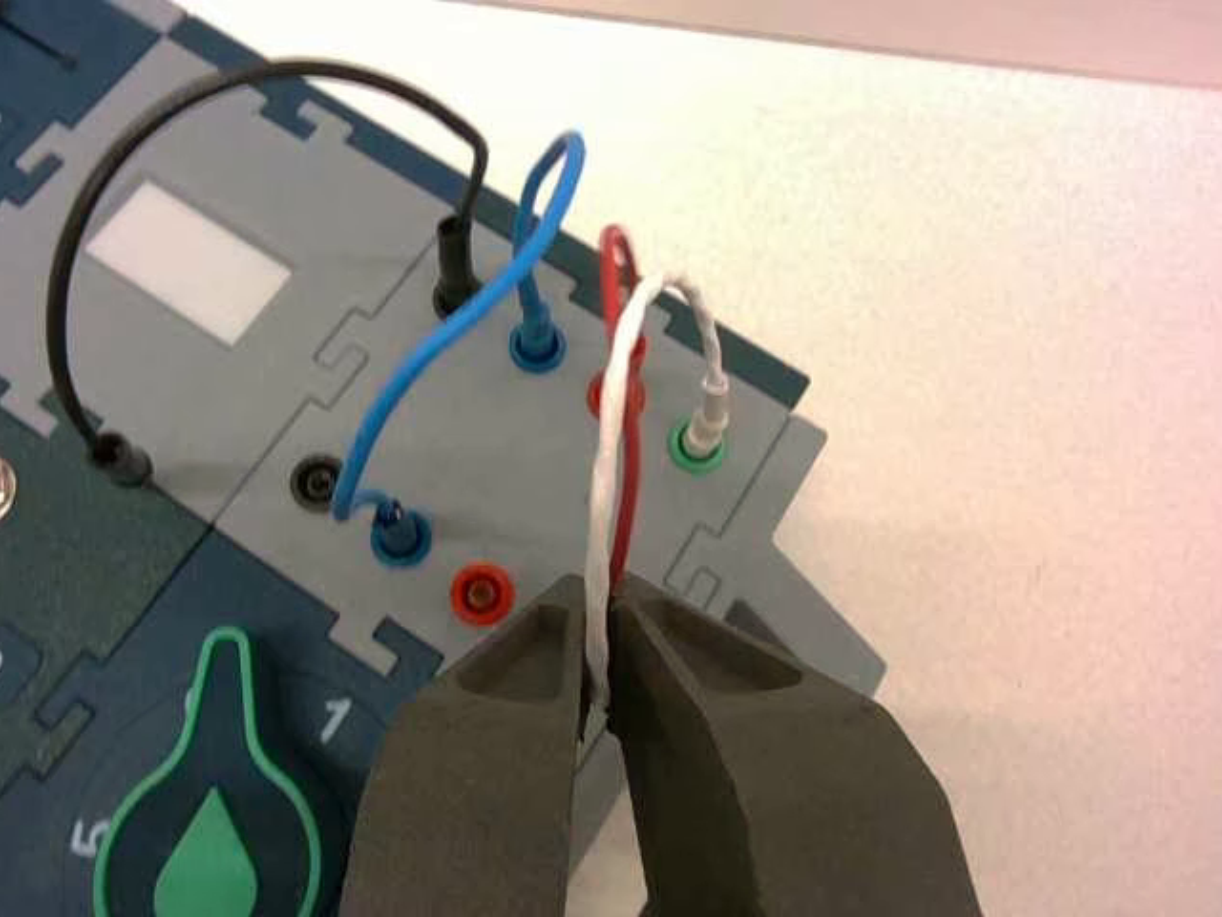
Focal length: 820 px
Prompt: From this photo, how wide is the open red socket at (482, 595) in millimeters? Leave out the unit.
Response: 15

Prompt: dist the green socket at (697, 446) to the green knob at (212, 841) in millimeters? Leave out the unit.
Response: 128

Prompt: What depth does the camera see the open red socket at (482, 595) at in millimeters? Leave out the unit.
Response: 184

